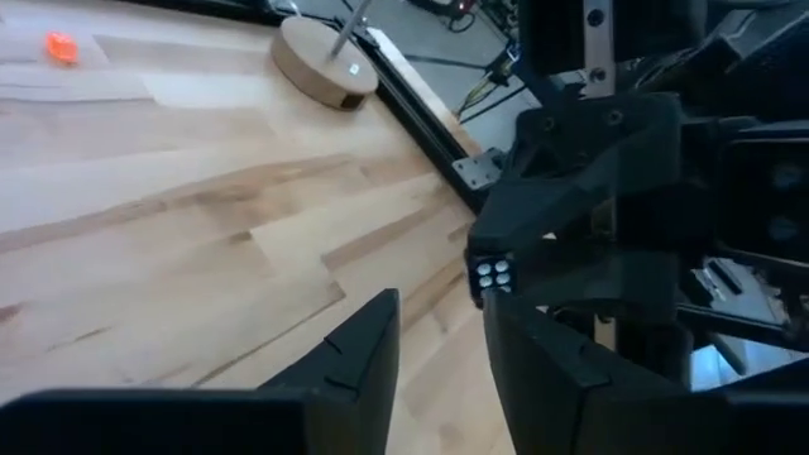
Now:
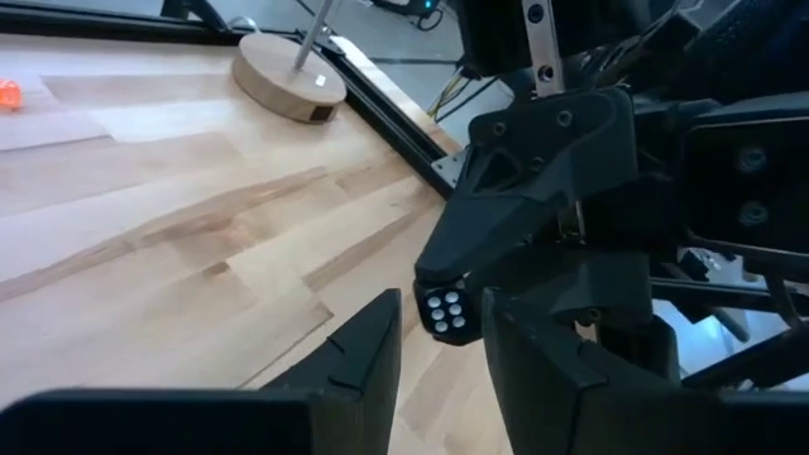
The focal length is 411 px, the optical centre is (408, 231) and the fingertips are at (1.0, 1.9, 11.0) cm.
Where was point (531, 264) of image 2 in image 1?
[562, 254]
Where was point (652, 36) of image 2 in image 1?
[693, 57]
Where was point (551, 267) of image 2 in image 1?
[583, 258]
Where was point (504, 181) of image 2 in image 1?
[547, 173]
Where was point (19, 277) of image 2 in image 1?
[62, 221]
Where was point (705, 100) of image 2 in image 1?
[746, 117]
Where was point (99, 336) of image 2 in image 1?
[128, 286]
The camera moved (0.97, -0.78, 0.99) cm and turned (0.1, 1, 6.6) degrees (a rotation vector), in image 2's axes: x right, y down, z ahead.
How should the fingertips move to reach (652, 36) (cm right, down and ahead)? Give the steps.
Match in image 1: (693, 57)
Lens distortion: small
Corrected for the turn = (693, 57) rotated by (-0.1, -1, -6.6) degrees = (661, 29)
Shift in x = 661 - 652 = 9 px, too small to triangulate
Depth by eye ≈ 21.8 cm
Right of the camera ≈ 13.2 cm
Down from the camera ≈ -10.5 cm
From the fingertips = (right, down, depth) - fingertips = (13.2, -10.5, 21.8) - (1.0, 1.9, 11.0) = (12.2, -12.4, 10.8) cm
Between the fingers? no
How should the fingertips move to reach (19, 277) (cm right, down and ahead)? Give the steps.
Match in image 1: (62, 221)
Lens distortion: small
Corrected for the turn = (62, 221) rotated by (-0.1, -1, -6.6) degrees = (51, 262)
Shift in x = 51 - 19 = 32 px
Pixels from centre = 51 - 408 = -357 px
Depth = (focal length · move right - pixels from centre · move ahead) / shift = (411 · 0.97 - (-357) · 0.99) / 32 = (398.67 - (-353.43)) / 32 = 752.1 / 32 = 23.5 cm
Right of the camera ≈ -22.5 cm
Down from the camera ≈ 2.7 cm
From the fingertips = (right, down, depth) - fingertips = (-22.5, 2.7, 23.5) - (1.0, 1.9, 11.0) = (-23.5, 0.8, 12.5) cm
Between the fingers? no
